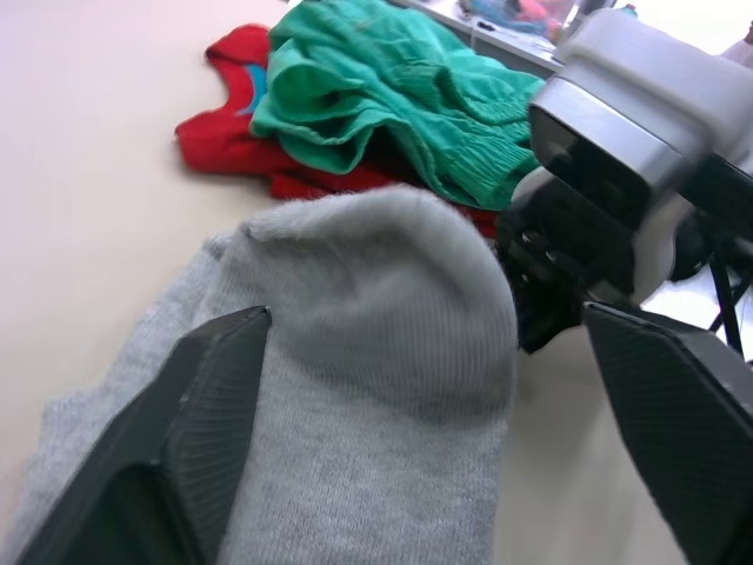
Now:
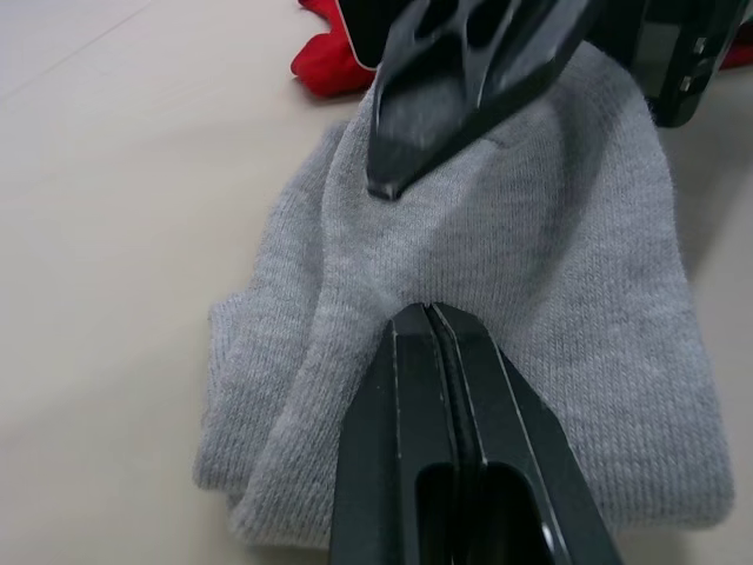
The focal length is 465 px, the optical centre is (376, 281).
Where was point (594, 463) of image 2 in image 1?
out of view
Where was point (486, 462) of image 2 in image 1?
on the gripper
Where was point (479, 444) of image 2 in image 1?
on the gripper
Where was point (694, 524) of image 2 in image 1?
out of view
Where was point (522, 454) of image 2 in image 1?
on the gripper
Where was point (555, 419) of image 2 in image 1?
on the gripper
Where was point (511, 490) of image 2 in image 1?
on the gripper
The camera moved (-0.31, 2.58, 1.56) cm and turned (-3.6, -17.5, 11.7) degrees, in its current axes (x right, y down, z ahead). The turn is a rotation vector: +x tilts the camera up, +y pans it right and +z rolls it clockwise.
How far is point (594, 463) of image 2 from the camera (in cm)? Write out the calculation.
Match in image 1: out of view, so can't triangulate
Depth by eye: about 7.2 cm
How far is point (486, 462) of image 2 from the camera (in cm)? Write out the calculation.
Match in image 1: it moves with the camera, so can't triangulate
Depth by eye: about 5.7 cm
